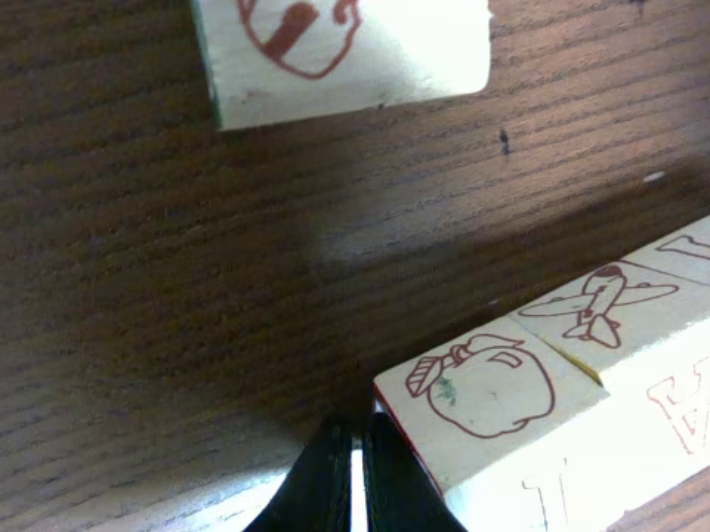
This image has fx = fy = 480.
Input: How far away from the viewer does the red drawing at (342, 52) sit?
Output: 1.9in
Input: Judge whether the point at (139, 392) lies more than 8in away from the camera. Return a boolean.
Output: False
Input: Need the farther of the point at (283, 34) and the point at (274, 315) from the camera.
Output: The point at (274, 315)
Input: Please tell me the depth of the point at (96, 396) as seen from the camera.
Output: 3.2in
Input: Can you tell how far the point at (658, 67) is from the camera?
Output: 3.8in
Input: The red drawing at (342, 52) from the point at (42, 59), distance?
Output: 1.8in
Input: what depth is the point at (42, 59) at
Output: 2.6in
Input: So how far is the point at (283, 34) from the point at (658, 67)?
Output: 3.4in
